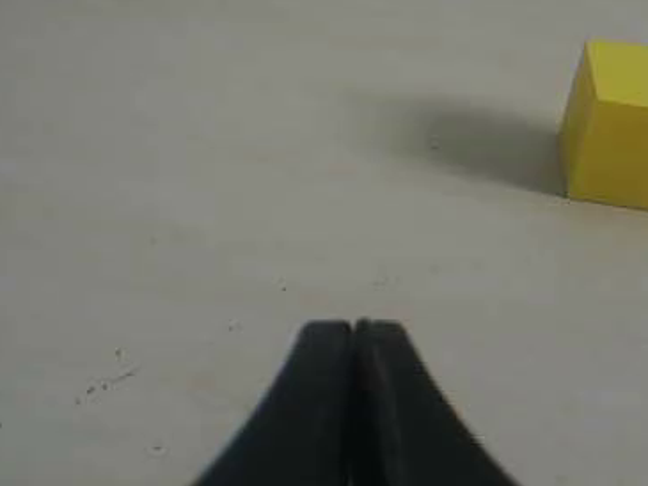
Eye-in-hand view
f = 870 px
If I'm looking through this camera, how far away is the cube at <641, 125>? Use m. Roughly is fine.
Looks like 0.40 meters.

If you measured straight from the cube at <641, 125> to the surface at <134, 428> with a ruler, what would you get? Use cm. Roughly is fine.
Somewhere around 26 centimeters.

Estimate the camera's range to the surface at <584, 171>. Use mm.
419 millimeters from the camera.

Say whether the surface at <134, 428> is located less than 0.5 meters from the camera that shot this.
Yes.

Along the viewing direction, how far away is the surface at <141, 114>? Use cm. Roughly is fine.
Roughly 46 centimeters from the viewpoint.

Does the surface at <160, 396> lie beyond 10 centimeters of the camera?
Yes.

